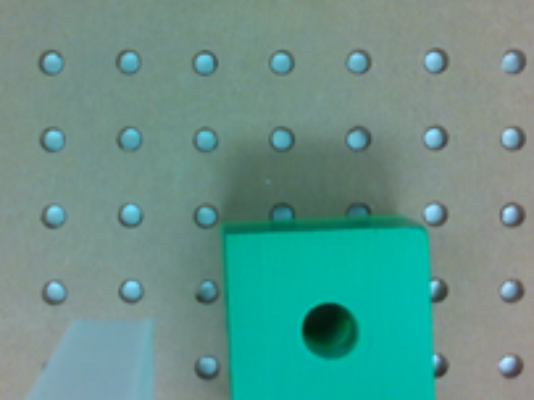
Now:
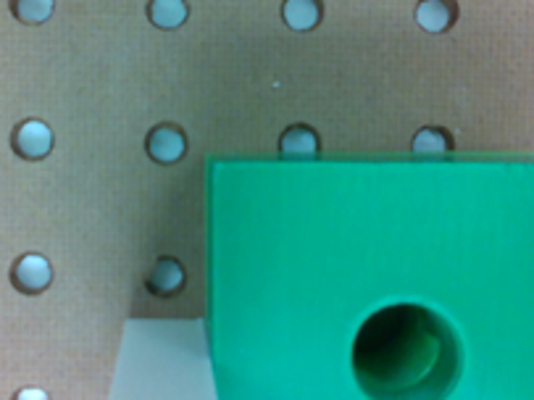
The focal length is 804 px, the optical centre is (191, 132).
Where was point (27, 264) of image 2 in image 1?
[128, 286]
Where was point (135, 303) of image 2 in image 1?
[190, 307]
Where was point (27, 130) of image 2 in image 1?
[127, 209]
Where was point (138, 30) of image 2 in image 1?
[189, 153]
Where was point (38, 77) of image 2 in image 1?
[133, 180]
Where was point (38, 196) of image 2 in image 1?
[134, 247]
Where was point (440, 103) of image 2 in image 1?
[362, 191]
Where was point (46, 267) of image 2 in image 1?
[139, 287]
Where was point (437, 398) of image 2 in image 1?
[347, 353]
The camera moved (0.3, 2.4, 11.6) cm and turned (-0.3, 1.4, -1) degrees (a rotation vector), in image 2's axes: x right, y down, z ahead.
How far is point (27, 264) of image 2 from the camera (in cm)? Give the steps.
In image 1: (128, 286)
Lens distortion: small
With the camera's turn undone = (128, 286) rotated by (0.3, -1.4, 1) degrees = (106, 281)
Disparity in x = 106 - 27 = 79 px
Pixels from centre = 106 - 191 = -85 px
Depth = (focal length * move right - pixels from centre * move ahead) / disparity = (804 * 0.3 - (-85) * 11.6) / 79 = (241.2 - (-986)) / 79 = 1227.2 / 79 = 15.5 cm
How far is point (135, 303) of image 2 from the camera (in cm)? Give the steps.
In image 1: (190, 307)
Lens distortion: small
With the camera's turn undone = (190, 307) rotated by (0.3, -1.4, 1) degrees = (167, 302)
Disparity in x = 167 - 135 = 32 px
Pixels from centre = 167 - 191 = -24 px
Depth = (focal length * move right - pixels from centre * move ahead) / disparity = (804 * 0.3 - (-24) * 11.6) / 32 = (241.2 - (-278.4)) / 32 = 519.6 / 32 = 16.2 cm
